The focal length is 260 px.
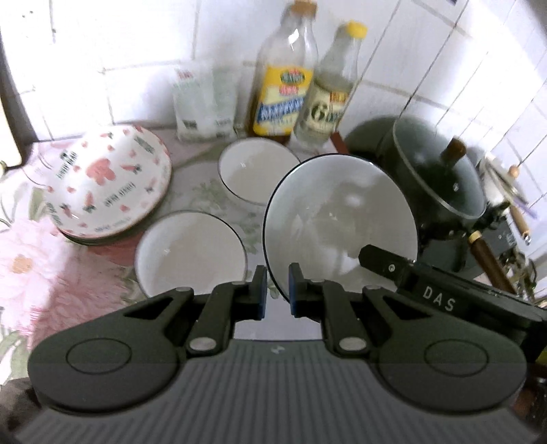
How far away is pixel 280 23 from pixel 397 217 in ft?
1.048

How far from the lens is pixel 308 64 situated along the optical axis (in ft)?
1.075

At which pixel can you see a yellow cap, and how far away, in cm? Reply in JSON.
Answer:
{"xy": [357, 30], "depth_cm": 29.2}

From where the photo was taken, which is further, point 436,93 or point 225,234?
point 436,93

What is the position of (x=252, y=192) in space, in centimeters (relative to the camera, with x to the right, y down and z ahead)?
(-3.2, -2.8, 37.3)

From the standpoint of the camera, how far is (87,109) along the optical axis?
0.330 m

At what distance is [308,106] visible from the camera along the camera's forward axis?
1.347 feet

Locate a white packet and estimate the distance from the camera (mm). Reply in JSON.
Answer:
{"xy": [205, 99], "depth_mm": 356}

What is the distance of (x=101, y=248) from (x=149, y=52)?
0.945ft

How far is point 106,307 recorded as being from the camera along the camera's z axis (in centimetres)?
24.1

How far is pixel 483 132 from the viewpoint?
1.982 ft

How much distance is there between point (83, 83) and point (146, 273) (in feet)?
1.074

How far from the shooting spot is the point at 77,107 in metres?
0.317

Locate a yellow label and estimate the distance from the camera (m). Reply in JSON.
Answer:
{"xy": [284, 85], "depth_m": 0.341}

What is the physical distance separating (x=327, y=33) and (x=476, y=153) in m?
0.745

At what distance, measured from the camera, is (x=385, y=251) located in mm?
167

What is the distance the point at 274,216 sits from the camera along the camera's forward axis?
0.163 meters

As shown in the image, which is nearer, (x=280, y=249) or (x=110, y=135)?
(x=280, y=249)

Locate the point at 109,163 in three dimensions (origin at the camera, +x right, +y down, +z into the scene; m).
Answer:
(-0.247, -0.072, 0.324)

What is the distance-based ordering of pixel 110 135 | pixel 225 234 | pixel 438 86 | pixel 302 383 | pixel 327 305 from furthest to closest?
pixel 438 86
pixel 110 135
pixel 225 234
pixel 327 305
pixel 302 383
